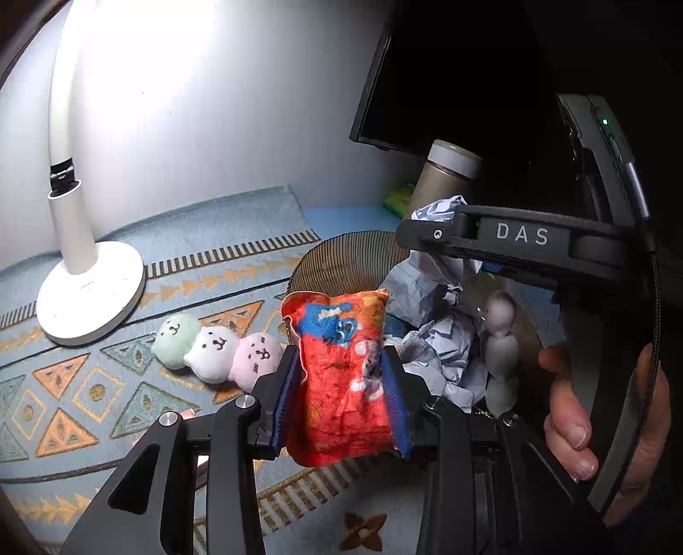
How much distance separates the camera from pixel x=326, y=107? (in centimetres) 35 centimetres, roughly.
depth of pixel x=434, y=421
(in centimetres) Looks like 7 centimetres.
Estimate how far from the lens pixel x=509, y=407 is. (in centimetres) Approximately 18 centimetres.
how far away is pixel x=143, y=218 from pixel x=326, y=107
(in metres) Roughly 0.33 metres in a straight line.
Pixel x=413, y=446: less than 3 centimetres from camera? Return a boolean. False
